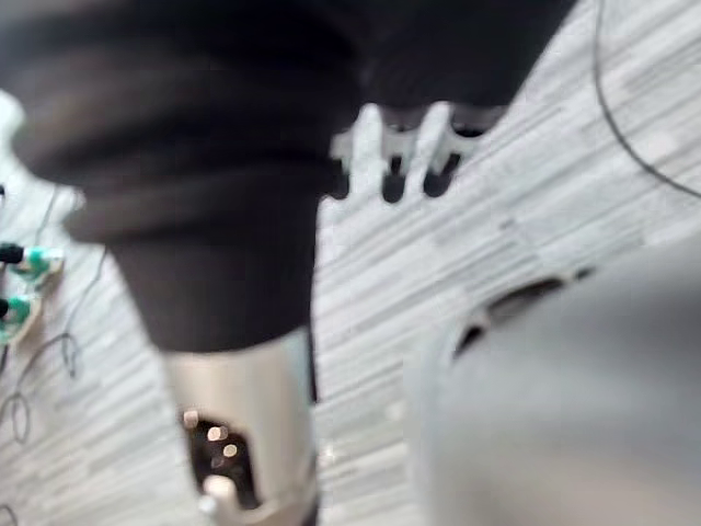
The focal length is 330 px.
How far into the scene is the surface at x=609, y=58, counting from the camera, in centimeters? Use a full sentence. The surface at x=609, y=58 appears at a camera distance of 54.0cm.
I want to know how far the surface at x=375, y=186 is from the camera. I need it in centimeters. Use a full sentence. From the lens, the surface at x=375, y=186 is about 69.5cm away.
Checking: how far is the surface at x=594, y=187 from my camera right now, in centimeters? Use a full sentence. In this image, the depth of the surface at x=594, y=187 is roughly 51.4cm.
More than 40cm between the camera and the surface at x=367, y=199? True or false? True.
